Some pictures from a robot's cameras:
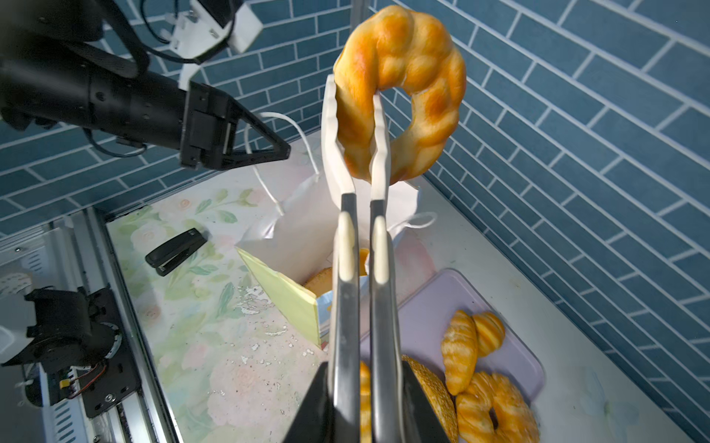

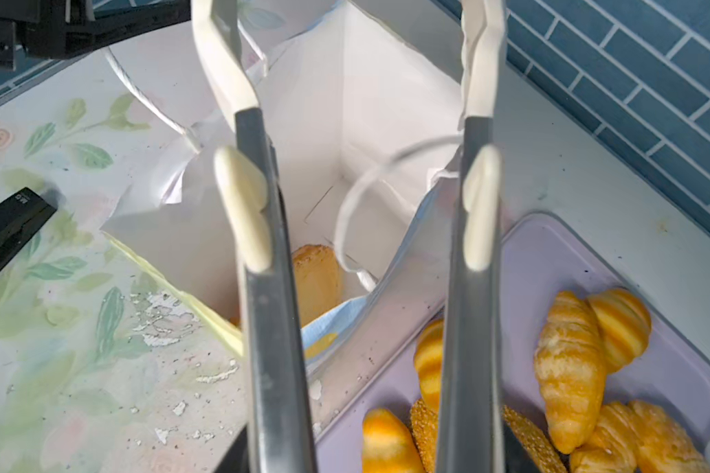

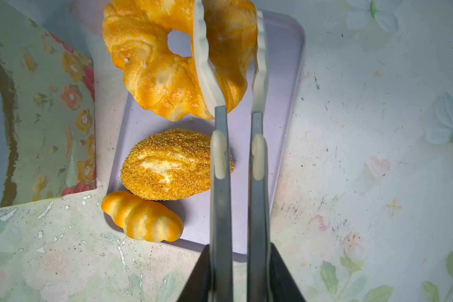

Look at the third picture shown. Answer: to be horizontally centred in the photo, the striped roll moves right.
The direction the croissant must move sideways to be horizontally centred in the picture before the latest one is left.
